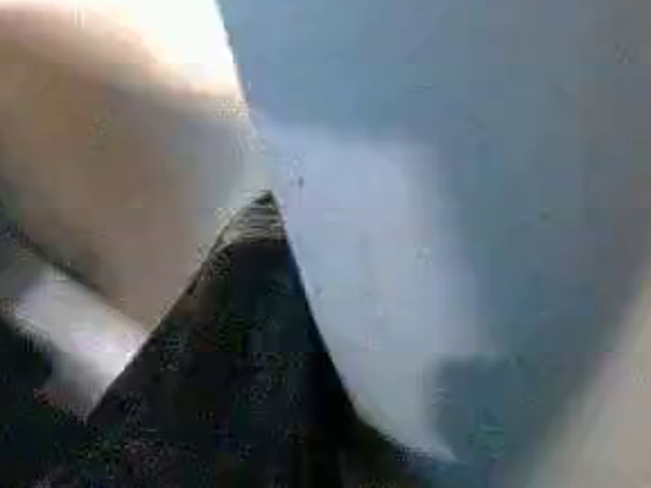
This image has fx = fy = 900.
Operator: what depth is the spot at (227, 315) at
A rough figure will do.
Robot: 3 inches
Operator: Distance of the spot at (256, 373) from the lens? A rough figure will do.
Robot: 3 inches
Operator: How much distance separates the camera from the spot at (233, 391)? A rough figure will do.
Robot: 3 inches
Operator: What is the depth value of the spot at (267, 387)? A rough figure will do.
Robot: 3 inches
